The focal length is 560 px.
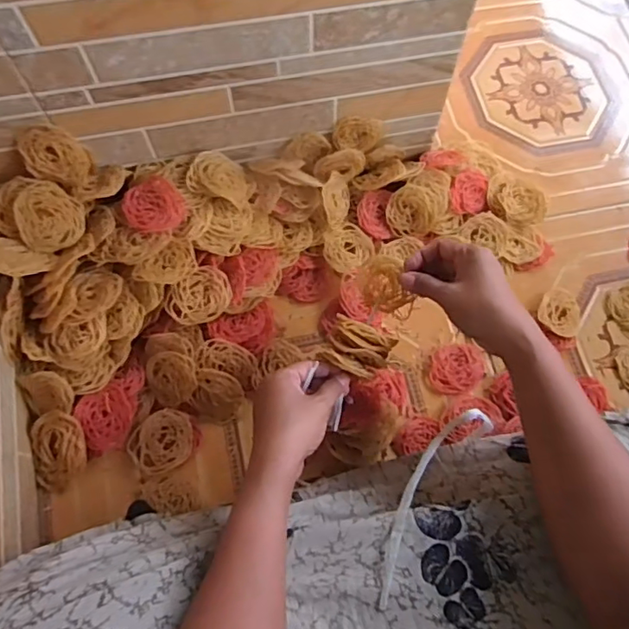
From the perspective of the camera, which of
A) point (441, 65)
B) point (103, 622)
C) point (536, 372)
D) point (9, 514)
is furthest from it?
point (441, 65)

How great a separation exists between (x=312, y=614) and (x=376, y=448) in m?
0.17

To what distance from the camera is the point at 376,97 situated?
1.945 ft

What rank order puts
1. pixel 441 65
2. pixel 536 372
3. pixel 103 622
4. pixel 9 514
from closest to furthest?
pixel 103 622 < pixel 536 372 < pixel 9 514 < pixel 441 65

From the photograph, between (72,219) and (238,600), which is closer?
(238,600)

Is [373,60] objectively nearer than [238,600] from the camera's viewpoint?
No

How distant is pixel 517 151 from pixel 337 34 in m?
0.34

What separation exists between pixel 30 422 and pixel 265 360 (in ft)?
0.80

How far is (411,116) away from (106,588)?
0.54 meters

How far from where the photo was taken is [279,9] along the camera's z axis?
18.61 inches

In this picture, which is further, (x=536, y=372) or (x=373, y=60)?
(x=373, y=60)

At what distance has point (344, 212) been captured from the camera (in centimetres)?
65.6

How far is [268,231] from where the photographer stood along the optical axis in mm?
626

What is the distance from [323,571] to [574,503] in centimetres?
19.9

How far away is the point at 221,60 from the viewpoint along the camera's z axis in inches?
19.95

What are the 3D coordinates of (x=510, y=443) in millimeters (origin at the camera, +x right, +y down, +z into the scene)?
(178, 117, 490)

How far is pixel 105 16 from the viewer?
448 mm

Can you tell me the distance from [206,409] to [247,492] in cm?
18.8

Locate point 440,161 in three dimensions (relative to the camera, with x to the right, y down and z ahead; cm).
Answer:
(15.3, -18.4, 66.5)

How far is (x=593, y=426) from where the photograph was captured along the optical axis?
40.9 cm

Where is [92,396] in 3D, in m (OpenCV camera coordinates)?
(-0.221, 0.083, 0.573)

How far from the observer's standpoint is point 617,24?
2.722ft

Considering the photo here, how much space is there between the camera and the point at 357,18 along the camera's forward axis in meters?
0.50
